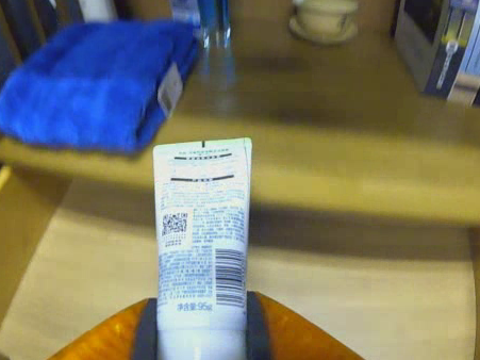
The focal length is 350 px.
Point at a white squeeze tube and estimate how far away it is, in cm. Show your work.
Location: (202, 258)
Edge pixels: (158, 263), (246, 263)
Size in pixels = 246 - 158 = 88 px
True size ≈ 3.5 cm
Distance from the camera = focal length × true size / size in pixels = 350 × 3.5 / 88 = 13.9 cm
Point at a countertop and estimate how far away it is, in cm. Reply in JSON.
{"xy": [363, 130], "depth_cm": 28.4}
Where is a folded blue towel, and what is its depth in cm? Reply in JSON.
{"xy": [92, 82], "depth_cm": 28.4}
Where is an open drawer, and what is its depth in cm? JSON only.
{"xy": [65, 268], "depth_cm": 32.0}
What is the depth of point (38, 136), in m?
0.287
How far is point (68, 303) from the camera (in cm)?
29.5
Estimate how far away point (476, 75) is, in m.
0.268
